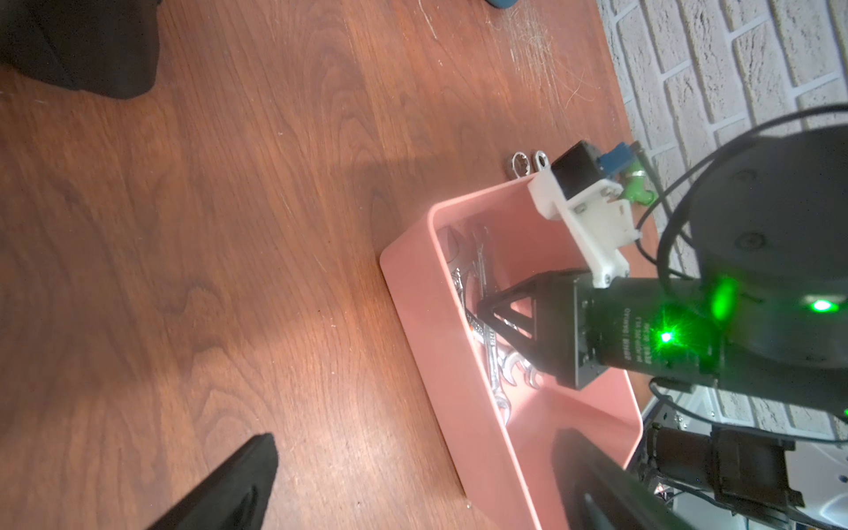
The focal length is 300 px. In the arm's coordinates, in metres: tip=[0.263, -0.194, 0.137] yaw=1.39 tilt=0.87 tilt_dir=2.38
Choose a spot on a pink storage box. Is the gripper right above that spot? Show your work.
Pink storage box: pixel (501, 457)
Spot straight below the gripper: (317, 386)
Error right in the image ≈ 0.098 m
Error up in the image ≈ -0.039 m
Image right, in the arm's axes = (cos(yaw), sin(yaw)) = (cos(1.39), sin(1.39)) = (0.180, 0.984)
Image up, in the arm's axes = (-sin(yaw), cos(yaw)) = (-0.984, 0.180)
Move = error right · image right + error up · image up = 0.098 · (0.180, 0.984) + (-0.039) · (-0.984, 0.180) = (0.056, 0.089) m
Goal = tip + move = (0.263, -0.194) + (0.056, 0.089) = (0.319, -0.105) m
Distance to move = √(0.056² + 0.089²) = 0.105 m
Lined up (within 0.02 m)? 0.105 ≥ 0.02, so no
